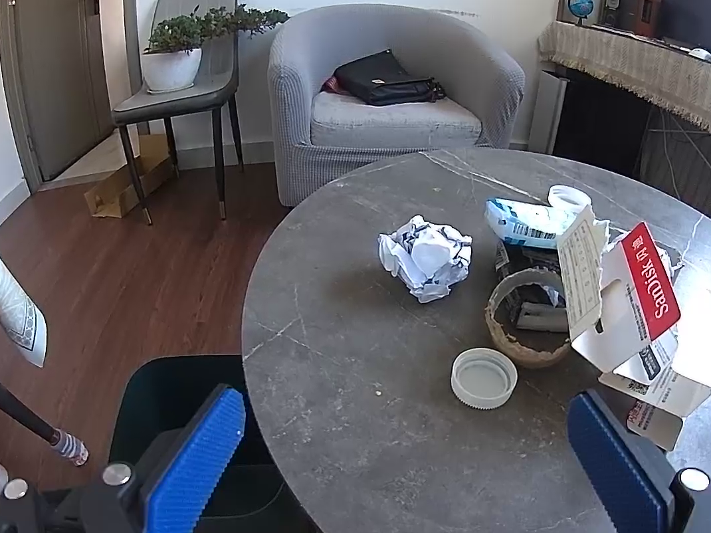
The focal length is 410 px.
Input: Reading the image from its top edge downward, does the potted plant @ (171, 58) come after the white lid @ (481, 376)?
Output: No
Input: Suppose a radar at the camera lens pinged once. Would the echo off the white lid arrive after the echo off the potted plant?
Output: No
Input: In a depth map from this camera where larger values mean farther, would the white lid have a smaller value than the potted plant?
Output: Yes
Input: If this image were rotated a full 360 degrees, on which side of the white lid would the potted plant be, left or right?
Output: Left
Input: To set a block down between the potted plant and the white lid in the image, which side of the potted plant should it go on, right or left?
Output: Right
